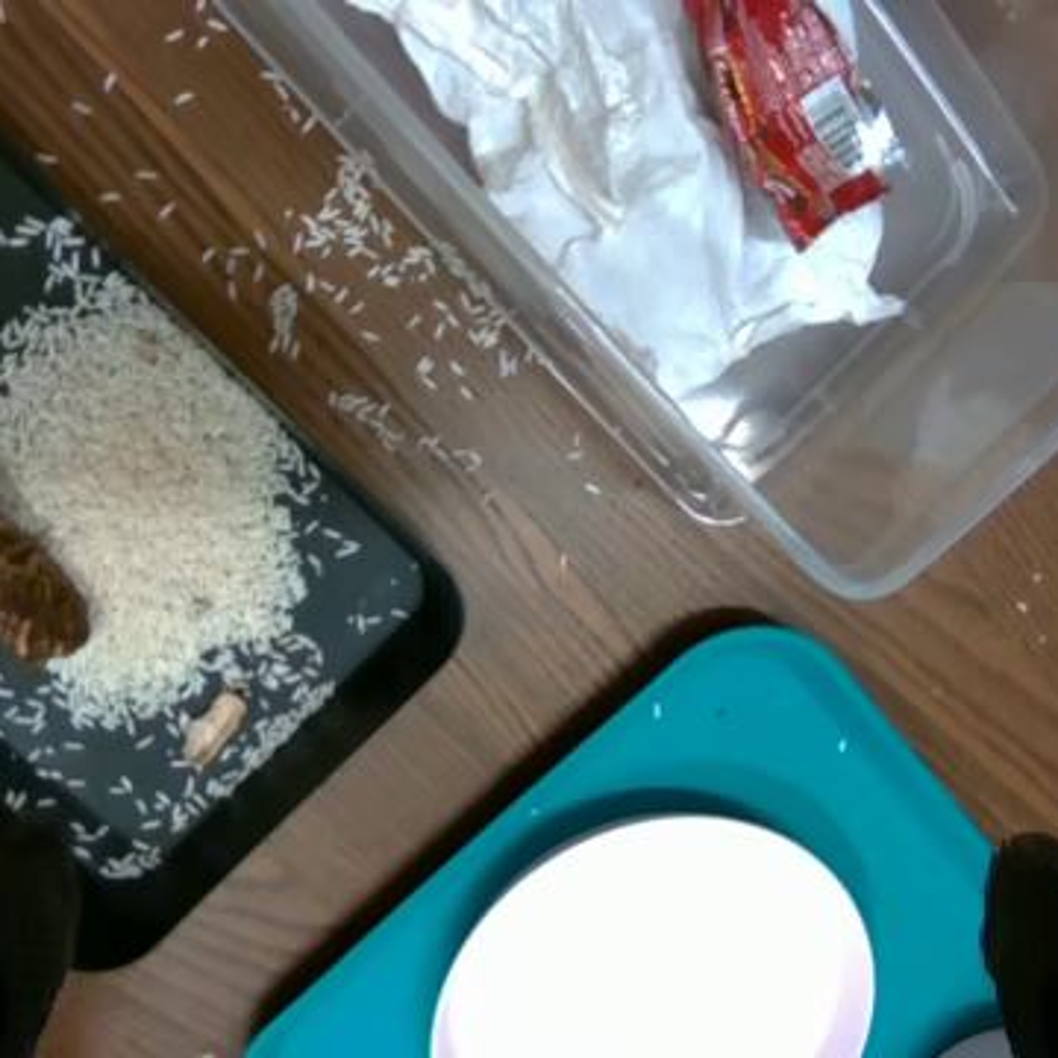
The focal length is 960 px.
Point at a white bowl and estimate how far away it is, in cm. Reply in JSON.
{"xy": [671, 944], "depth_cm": 39.3}
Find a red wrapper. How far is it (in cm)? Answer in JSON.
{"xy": [803, 116], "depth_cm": 31.4}
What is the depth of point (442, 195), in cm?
31.9
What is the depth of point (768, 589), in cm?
37.9
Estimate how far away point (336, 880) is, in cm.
36.5
